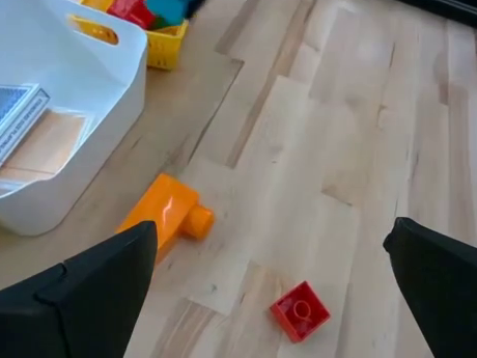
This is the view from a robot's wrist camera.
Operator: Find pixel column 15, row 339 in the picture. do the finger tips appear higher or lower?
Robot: Higher.
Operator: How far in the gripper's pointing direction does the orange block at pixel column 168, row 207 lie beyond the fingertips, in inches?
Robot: 5.7 inches.
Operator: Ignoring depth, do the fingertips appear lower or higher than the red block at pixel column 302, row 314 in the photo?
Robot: Higher.
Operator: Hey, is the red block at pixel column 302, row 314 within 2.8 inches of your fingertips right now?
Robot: No.
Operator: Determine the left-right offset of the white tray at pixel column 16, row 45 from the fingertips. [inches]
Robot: Left 9.0 inches.
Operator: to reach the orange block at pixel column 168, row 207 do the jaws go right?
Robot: No.
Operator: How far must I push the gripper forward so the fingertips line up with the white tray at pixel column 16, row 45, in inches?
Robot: 9.7 inches.
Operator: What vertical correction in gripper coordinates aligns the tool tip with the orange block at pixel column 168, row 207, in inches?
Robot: Down 2.4 inches.
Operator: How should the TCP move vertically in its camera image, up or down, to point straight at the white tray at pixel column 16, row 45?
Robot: Up.
